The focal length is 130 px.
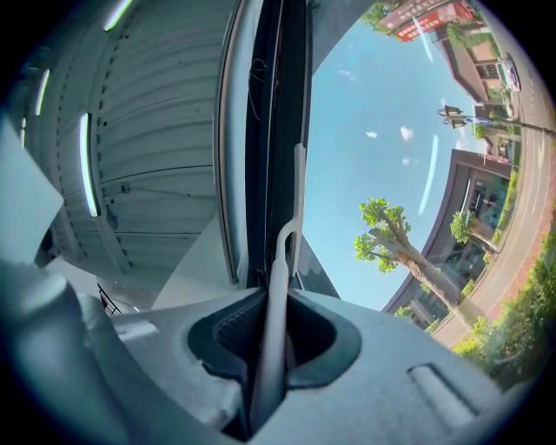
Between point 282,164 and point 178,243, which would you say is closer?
point 282,164

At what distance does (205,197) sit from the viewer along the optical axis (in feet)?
3.754

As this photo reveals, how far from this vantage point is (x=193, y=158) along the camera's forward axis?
3.224 feet

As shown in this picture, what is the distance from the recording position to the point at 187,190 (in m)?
1.087

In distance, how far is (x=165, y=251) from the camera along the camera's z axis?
4.228ft

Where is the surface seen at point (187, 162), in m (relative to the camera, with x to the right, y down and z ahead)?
(-0.846, -0.563, 0.987)

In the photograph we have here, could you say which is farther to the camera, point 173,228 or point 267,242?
point 173,228

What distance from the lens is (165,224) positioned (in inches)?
46.15

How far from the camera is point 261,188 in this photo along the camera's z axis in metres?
0.206

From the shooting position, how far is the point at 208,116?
0.858 meters

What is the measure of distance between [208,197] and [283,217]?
1.167m

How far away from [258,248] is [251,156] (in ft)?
0.549

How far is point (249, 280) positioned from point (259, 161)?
0.245m

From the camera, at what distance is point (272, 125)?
0.543 ft

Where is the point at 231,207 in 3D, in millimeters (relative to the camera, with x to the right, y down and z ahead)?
(-86, -31, 224)

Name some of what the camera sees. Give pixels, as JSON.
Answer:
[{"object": "squeegee", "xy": [279, 261]}]

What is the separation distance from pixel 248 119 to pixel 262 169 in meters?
0.084

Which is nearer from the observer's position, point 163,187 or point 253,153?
point 253,153
